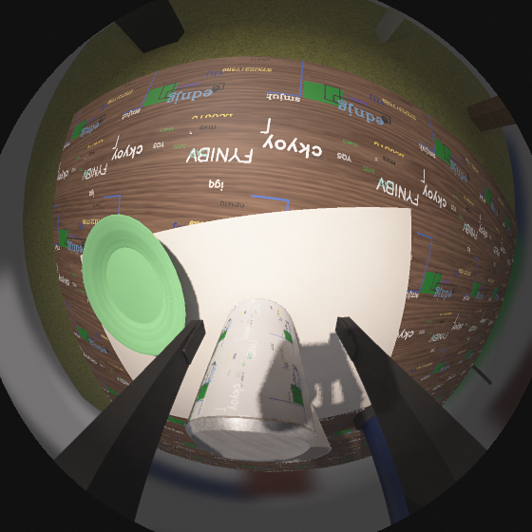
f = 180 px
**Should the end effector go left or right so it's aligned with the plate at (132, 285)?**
left

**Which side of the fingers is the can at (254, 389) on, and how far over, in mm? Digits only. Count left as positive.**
+7

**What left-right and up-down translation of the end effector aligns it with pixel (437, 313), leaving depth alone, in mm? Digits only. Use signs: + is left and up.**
(-254, -50)

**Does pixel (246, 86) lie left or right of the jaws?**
left

